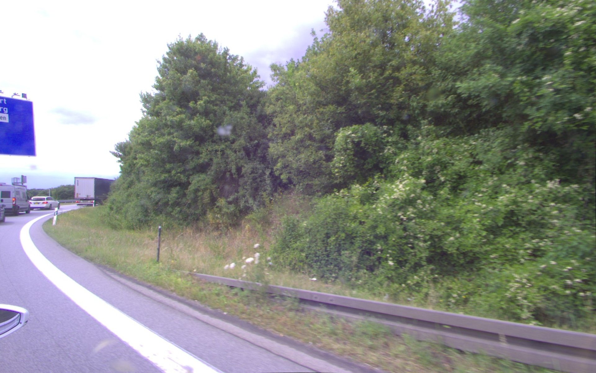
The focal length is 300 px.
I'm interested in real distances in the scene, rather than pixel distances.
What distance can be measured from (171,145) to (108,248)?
6.40m

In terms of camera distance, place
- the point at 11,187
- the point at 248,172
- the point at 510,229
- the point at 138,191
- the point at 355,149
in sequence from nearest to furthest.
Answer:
the point at 510,229 → the point at 355,149 → the point at 248,172 → the point at 138,191 → the point at 11,187

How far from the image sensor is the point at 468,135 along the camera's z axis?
24.1ft

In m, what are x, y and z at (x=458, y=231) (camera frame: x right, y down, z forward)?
(3.22, 0.75, 6.12)

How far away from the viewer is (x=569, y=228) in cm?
480

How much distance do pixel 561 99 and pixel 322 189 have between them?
5.86m

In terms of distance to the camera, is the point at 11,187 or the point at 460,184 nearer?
the point at 460,184

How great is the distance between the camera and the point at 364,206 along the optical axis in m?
7.18

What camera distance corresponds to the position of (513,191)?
17.5 feet

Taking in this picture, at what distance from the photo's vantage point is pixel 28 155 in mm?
31678

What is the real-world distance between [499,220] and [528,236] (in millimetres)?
485

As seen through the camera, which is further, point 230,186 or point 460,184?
point 230,186

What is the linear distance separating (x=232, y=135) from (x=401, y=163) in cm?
778

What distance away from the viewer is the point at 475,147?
6.73 metres

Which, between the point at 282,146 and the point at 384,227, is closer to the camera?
the point at 384,227

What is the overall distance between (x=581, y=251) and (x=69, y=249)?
11441 millimetres

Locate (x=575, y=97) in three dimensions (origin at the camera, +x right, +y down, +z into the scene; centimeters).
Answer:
(399, -131, 440)

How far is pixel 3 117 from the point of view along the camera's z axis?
98.9ft

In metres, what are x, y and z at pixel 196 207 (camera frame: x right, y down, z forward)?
(-4.36, 0.64, 13.05)

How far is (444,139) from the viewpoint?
7283 mm

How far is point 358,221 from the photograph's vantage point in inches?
273

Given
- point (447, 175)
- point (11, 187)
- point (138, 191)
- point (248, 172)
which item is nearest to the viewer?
point (447, 175)

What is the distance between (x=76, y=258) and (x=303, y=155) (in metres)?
7.47
